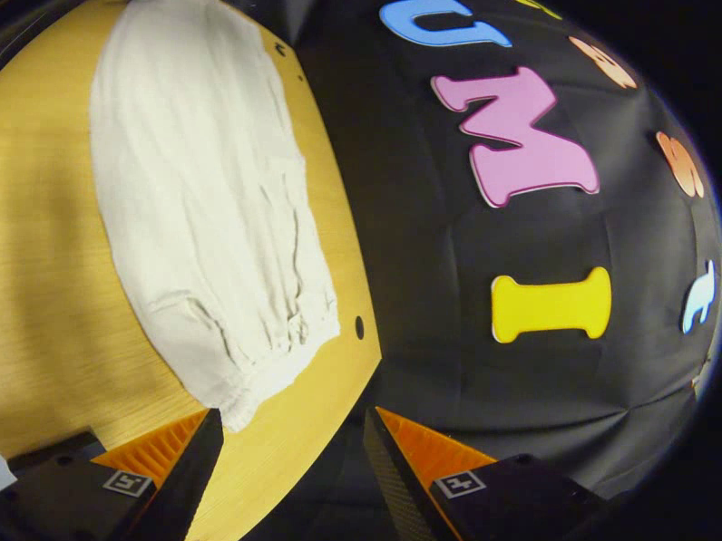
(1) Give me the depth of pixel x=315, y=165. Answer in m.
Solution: 0.554 m.
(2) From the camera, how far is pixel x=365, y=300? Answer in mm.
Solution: 699 mm.
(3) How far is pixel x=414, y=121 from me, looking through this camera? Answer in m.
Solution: 0.599 m.
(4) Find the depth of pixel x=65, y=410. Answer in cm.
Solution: 8.0 cm.
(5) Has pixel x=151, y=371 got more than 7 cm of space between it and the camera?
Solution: Yes.
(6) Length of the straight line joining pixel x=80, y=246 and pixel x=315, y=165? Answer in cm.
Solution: 49.9 cm.
